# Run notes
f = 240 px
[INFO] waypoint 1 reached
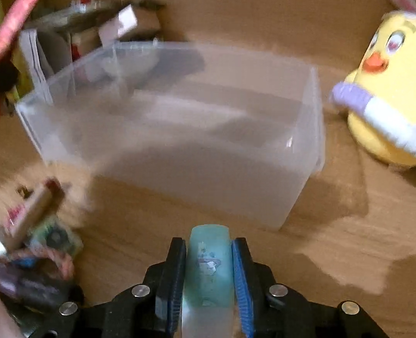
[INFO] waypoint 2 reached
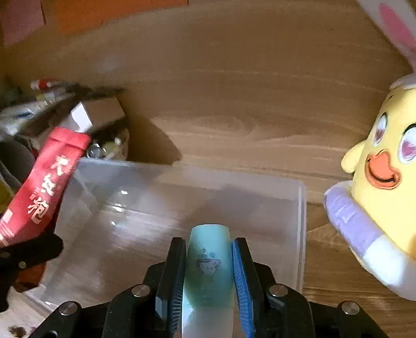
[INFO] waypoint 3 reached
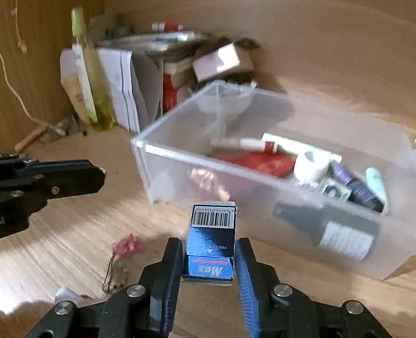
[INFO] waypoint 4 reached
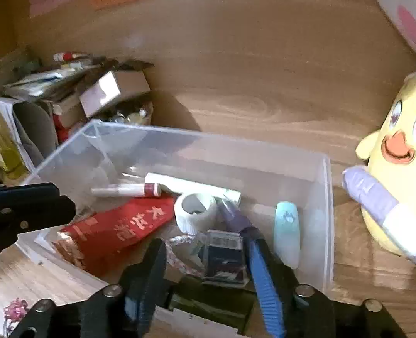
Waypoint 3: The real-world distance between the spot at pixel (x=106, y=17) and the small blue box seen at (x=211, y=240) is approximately 49.0 centimeters.
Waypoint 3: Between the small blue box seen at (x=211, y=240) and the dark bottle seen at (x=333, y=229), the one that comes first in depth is the small blue box.
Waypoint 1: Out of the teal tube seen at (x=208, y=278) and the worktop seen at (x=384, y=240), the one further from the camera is the worktop.
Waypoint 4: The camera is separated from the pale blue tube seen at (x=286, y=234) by 19.8 centimeters.
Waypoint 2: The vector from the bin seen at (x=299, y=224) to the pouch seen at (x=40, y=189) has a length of 19.2 centimeters.
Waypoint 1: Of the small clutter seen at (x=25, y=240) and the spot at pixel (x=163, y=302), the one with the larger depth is the small clutter seen at (x=25, y=240).
